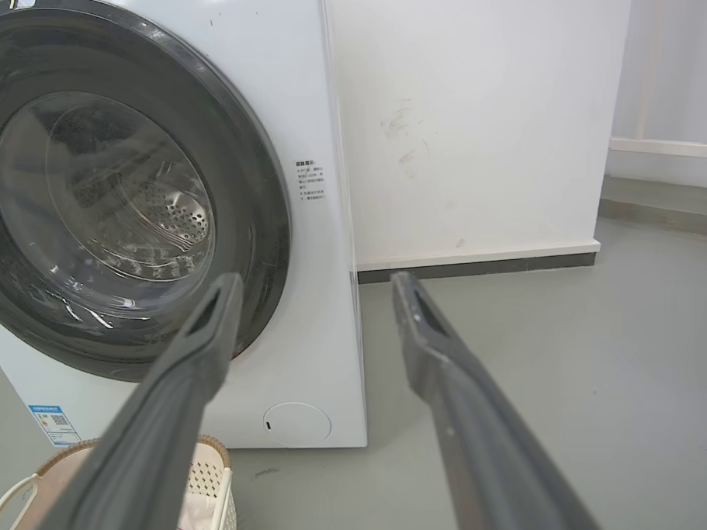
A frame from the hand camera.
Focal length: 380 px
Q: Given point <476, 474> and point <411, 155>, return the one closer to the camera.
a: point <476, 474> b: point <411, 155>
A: a
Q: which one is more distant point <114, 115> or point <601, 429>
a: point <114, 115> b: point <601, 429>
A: b
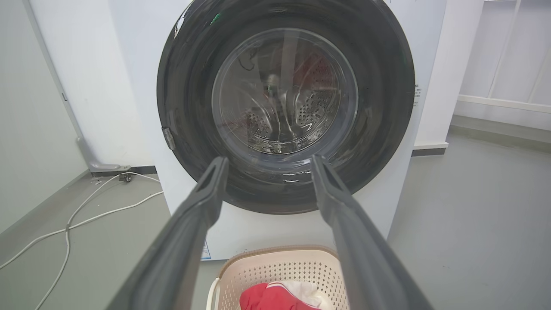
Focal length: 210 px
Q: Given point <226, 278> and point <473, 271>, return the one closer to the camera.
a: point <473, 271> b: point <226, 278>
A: b
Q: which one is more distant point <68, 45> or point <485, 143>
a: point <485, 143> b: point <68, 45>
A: a
